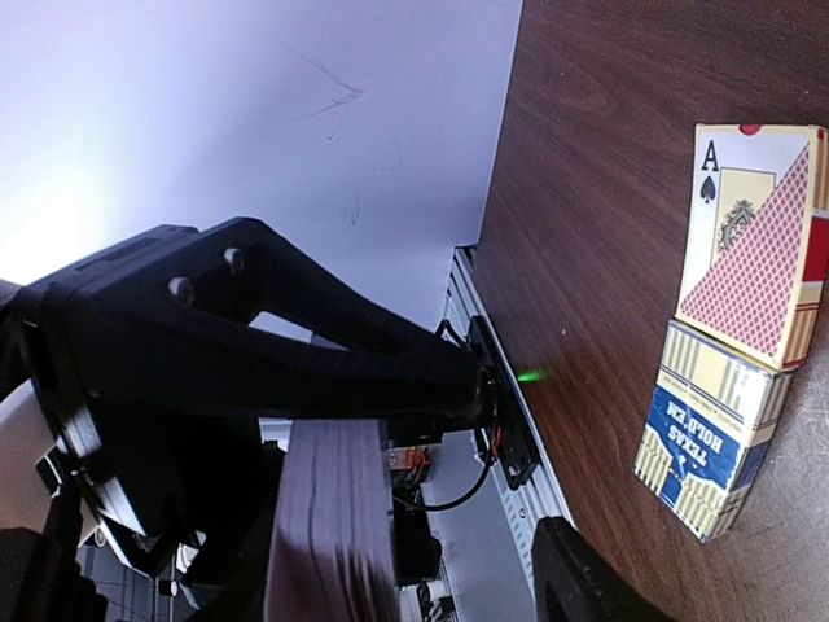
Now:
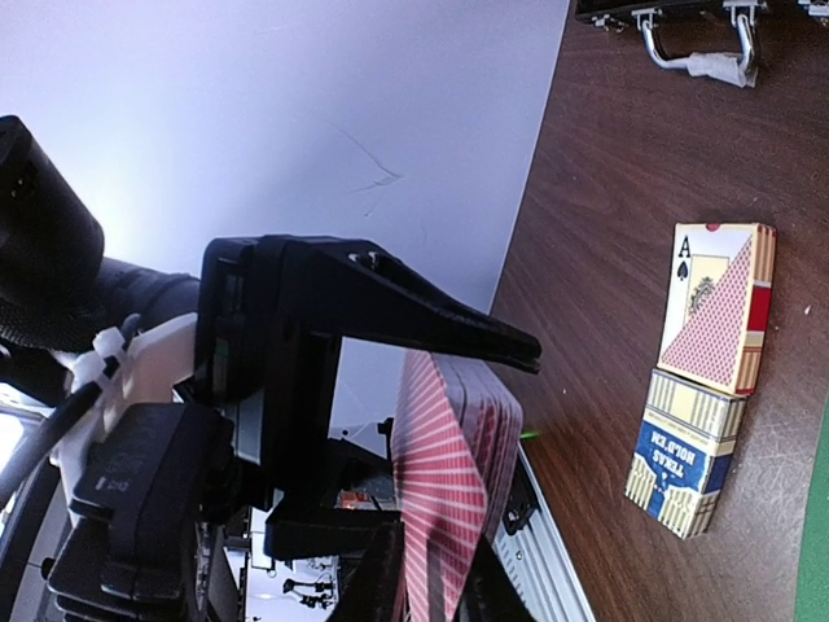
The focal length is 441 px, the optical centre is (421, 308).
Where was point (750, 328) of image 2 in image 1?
[806, 278]
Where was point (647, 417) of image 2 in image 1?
[661, 382]
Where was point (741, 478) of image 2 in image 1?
[780, 473]
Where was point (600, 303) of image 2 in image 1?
[601, 227]
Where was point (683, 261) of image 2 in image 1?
[708, 175]
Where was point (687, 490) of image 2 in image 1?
[710, 483]
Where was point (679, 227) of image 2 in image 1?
[700, 129]
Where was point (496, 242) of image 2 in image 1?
[482, 156]
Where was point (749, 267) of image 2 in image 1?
[806, 190]
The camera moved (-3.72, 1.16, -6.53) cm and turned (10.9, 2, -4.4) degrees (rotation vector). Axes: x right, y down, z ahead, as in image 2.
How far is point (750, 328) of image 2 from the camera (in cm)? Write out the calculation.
In image 1: (806, 278)
Lens distortion: too large to triangulate
Depth by eye ≈ 18.5 cm
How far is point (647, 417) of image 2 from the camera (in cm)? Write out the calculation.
In image 1: (661, 382)
Lens distortion: too large to triangulate
Depth by eye ≈ 25.4 cm
